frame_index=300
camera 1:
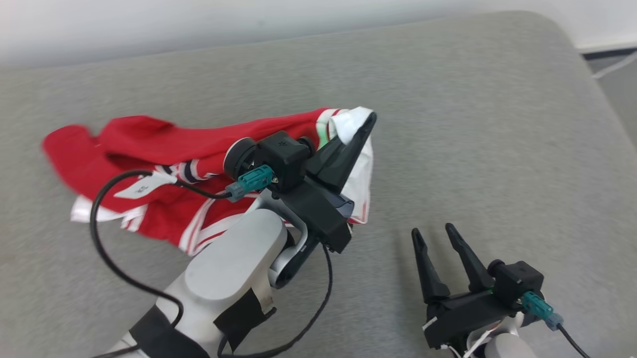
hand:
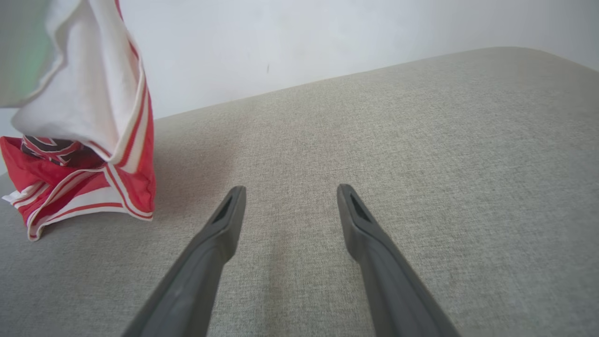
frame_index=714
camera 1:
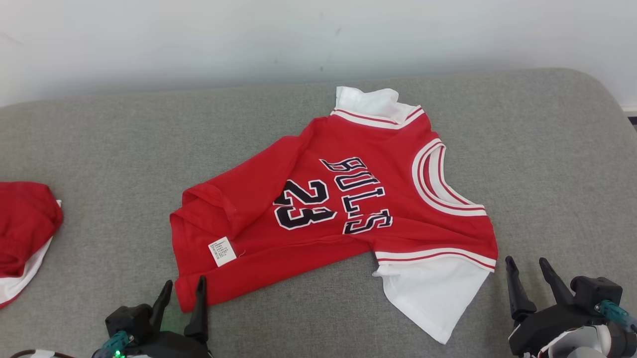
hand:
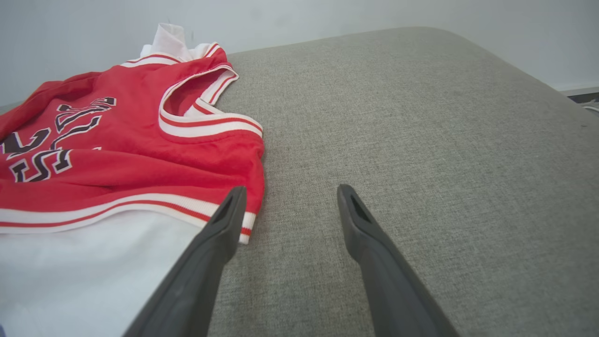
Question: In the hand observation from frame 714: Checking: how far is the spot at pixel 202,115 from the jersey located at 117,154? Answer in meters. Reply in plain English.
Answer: ~0.062 m

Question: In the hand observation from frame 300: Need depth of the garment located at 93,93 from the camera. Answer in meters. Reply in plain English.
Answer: Somewhere near 0.118 m.

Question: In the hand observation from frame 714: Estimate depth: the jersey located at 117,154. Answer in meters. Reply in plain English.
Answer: I'd estimate 0.152 m.

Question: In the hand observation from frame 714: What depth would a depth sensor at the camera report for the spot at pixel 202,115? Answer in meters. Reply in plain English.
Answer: About 0.162 m from the camera.

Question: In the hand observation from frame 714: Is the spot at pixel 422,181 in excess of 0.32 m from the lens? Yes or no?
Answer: No

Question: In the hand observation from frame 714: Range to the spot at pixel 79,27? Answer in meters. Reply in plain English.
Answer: Maybe 0.421 m.

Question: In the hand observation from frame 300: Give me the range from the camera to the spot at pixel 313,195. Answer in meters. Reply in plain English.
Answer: Around 0.173 m.

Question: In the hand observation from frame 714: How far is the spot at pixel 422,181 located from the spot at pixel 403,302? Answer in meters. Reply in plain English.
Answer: Just about 0.100 m.

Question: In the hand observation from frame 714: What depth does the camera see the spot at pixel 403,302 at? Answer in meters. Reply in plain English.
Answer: I'd estimate 0.061 m.

